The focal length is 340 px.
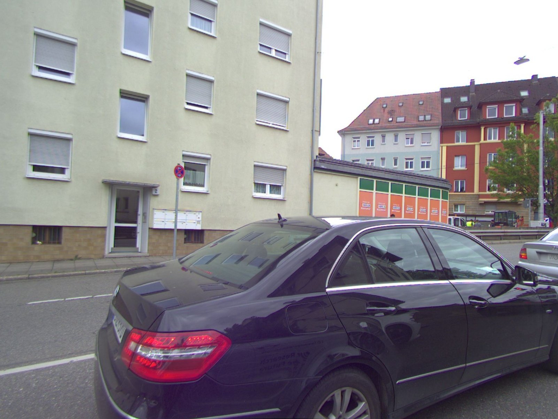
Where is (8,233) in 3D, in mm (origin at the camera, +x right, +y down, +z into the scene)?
(-7769, 666, 9907)

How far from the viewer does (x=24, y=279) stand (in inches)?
313

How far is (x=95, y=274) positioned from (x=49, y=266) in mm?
1637

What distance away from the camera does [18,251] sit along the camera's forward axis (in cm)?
1002

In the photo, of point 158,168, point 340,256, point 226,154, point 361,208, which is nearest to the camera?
point 340,256

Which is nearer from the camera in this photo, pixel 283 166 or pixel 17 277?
pixel 17 277

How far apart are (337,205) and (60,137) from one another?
11.5 m

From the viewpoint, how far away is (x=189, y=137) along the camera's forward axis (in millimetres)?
12699

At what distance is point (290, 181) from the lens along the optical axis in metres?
15.2

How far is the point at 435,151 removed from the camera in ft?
159

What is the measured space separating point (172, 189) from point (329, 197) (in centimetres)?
745

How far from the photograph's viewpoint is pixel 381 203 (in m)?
18.3

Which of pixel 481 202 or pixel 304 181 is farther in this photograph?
pixel 481 202

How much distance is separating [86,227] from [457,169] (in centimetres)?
4807

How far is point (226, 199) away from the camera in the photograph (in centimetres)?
1351

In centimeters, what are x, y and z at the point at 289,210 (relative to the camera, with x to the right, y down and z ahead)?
(48, 2, 1511)

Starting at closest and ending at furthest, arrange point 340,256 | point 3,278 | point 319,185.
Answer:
point 340,256, point 3,278, point 319,185

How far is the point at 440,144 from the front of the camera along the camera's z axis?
48.3m

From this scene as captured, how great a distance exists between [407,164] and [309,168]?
127 feet

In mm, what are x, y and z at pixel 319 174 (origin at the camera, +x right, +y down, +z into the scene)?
(1912, -1582, 16078)

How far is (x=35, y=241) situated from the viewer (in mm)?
10295

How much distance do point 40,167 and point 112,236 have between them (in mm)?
3419

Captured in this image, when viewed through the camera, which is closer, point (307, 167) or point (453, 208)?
point (307, 167)
